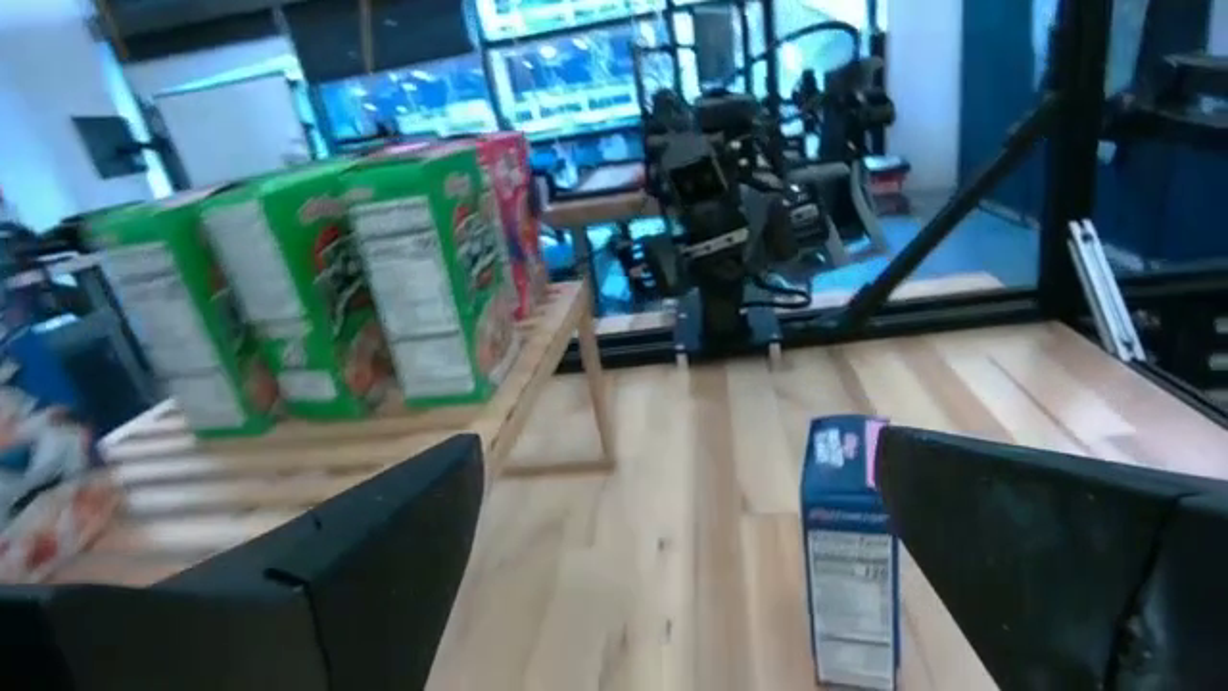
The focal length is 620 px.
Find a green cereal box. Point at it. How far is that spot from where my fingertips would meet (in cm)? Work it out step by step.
Where the fingertips would meet: pixel (677, 461), depth: about 11.0 cm
Green cereal box: pixel (173, 288), depth: about 30.3 cm
Ahead = object depth - fingertip depth = 30.3 - 11.0 = 19.3 cm
Right of the fingertips: about -23.0 cm
Down from the fingertips: about -5.0 cm
Total distance = sqrt(ahead^2 + right^2 + down^2) = sqrt(19.3^2 + (-23.0)^2 + (-5.0)^2) = 30.4 cm
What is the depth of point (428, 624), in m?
0.086
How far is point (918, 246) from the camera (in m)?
0.701
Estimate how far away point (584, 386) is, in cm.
72.8
